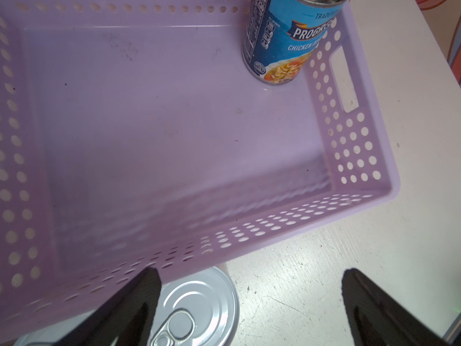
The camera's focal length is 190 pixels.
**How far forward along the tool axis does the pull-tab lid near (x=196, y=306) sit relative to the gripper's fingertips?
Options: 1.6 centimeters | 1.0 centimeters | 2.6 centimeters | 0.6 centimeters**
2.6 centimeters

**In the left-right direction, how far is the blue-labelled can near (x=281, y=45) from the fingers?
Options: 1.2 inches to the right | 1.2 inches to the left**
1.2 inches to the right

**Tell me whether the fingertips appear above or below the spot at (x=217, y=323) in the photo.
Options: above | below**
above

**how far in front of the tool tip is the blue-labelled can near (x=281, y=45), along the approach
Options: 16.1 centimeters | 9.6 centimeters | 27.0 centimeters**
16.1 centimeters

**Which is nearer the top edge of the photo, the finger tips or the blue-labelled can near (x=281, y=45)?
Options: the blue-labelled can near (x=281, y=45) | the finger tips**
the blue-labelled can near (x=281, y=45)

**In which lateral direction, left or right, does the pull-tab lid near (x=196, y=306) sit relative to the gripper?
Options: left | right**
left

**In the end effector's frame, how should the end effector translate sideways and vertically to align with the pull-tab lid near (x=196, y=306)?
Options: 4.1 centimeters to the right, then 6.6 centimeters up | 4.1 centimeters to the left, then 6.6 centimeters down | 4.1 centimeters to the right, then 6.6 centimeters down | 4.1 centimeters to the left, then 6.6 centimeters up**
4.1 centimeters to the left, then 6.6 centimeters down

